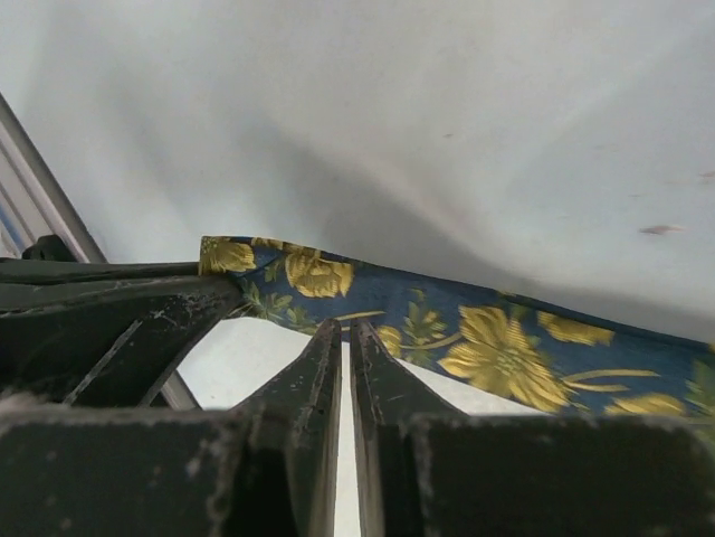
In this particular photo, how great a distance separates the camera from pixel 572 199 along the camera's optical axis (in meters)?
0.159

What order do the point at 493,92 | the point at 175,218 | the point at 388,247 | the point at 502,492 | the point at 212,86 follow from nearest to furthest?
1. the point at 502,492
2. the point at 493,92
3. the point at 388,247
4. the point at 212,86
5. the point at 175,218

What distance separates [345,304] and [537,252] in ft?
0.230

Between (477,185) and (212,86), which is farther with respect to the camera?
(212,86)

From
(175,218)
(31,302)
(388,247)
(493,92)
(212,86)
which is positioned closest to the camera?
(31,302)

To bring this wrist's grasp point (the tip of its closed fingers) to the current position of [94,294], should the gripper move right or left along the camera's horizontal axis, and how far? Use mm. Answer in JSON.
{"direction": "left", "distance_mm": 82}

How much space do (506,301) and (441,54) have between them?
0.293 ft

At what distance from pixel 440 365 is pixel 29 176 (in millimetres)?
317

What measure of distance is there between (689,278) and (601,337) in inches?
1.22

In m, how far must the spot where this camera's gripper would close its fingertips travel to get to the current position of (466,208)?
0.066

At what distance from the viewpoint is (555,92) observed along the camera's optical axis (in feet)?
0.504

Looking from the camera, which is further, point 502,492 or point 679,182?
point 679,182

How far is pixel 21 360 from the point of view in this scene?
0.477ft

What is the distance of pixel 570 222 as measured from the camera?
161 mm

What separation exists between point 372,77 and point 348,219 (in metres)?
0.057

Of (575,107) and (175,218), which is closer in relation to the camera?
(575,107)

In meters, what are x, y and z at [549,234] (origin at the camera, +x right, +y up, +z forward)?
(0.065, 0.012, 0.165)

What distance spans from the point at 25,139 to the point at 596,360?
1.209ft

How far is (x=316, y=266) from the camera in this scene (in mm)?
176

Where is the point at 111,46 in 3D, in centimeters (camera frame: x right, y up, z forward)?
(-13.2, 11.9, 25.3)

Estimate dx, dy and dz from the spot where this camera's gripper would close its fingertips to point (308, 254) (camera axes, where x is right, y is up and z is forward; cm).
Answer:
(-1.4, 2.3, 2.9)

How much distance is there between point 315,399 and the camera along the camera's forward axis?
8.7 cm

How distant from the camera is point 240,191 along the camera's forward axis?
231 millimetres

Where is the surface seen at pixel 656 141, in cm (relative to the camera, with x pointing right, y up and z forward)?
(8.9, 3.8, 14.4)

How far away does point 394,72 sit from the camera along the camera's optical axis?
0.586ft

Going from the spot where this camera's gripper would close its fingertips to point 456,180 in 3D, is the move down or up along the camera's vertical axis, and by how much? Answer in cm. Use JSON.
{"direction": "up", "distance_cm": 5.0}

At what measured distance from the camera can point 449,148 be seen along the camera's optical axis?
175 millimetres
